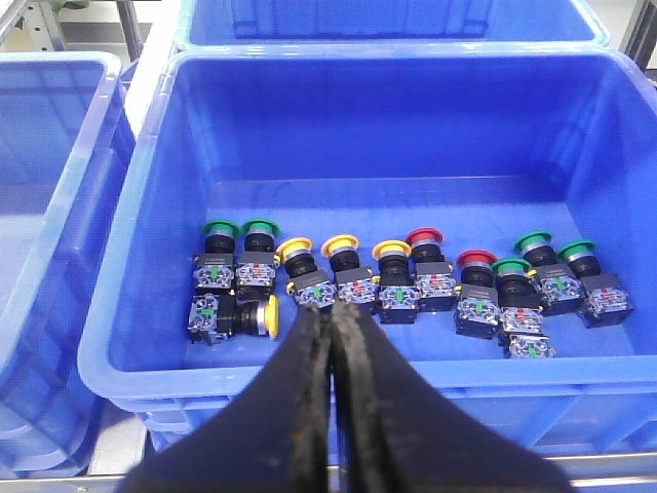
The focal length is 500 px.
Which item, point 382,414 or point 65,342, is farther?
point 65,342

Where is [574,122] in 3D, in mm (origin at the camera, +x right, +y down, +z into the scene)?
(253, -104, 524)

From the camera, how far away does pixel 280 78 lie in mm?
475

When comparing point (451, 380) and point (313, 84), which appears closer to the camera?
point (451, 380)

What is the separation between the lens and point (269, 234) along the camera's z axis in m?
0.490

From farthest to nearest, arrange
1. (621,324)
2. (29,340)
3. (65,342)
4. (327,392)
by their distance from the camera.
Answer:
(621,324) > (65,342) > (29,340) > (327,392)

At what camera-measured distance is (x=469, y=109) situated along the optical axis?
1.682ft

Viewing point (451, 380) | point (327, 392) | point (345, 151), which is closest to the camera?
point (327, 392)

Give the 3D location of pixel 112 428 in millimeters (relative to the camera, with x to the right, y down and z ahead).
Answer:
(-168, 159, 394)

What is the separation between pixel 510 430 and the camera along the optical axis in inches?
13.73

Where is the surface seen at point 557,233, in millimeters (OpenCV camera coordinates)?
(241, 11, 534)

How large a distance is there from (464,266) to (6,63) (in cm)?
45.7

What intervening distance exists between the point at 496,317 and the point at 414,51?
0.825 feet

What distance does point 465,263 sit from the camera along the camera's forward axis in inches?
18.98

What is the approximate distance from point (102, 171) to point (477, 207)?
379 millimetres

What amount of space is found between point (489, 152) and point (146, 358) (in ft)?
1.344

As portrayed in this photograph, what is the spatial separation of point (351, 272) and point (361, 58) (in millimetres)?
197

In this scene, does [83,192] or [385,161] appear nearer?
[83,192]

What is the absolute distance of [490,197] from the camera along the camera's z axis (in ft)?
1.863

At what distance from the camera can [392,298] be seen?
450 mm

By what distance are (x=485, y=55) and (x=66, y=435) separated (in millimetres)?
460

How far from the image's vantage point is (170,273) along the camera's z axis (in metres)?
0.401

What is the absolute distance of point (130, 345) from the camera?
1.020 ft
